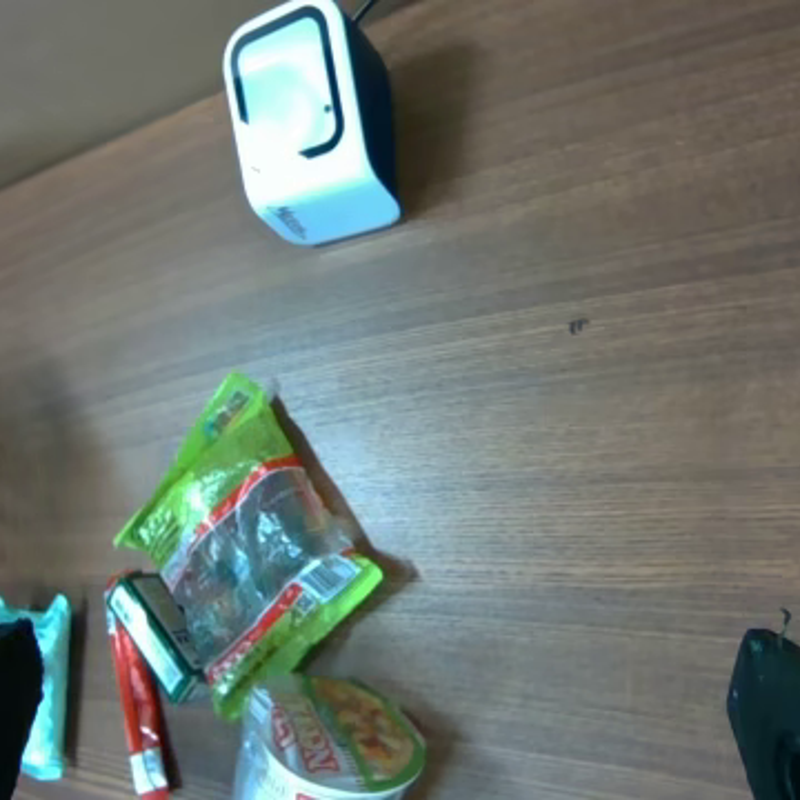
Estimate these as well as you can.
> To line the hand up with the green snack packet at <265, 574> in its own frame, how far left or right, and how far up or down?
Left by 7.1cm, then down by 19.6cm.
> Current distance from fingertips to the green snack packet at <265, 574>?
33.9cm.
